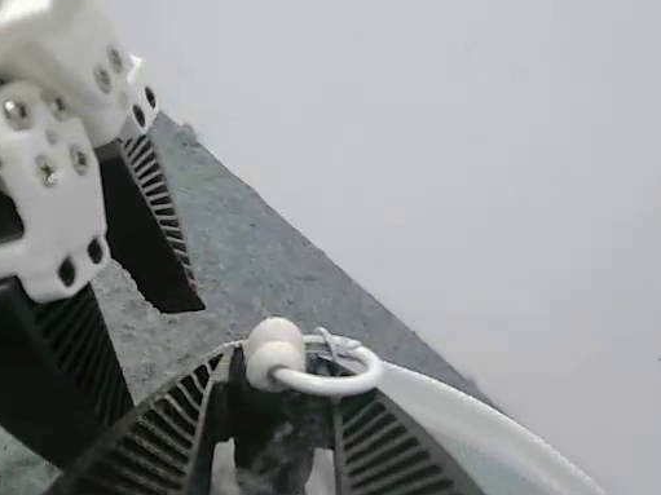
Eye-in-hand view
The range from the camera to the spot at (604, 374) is 497 mm.
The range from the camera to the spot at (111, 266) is 420 mm.
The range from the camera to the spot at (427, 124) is 554 mm.
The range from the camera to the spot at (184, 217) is 514 mm.
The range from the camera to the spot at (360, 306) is 546 mm.
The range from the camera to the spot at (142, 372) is 365 mm.
